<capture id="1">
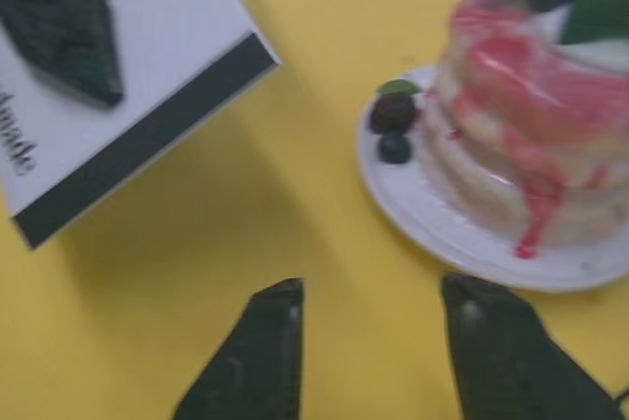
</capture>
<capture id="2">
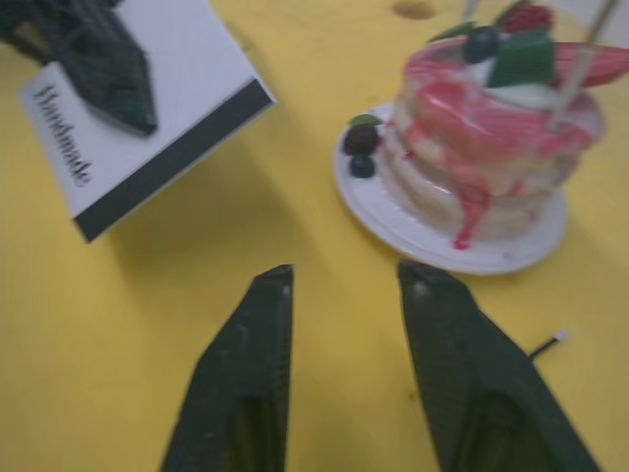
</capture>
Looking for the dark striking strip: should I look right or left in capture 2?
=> left
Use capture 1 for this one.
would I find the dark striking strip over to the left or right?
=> left
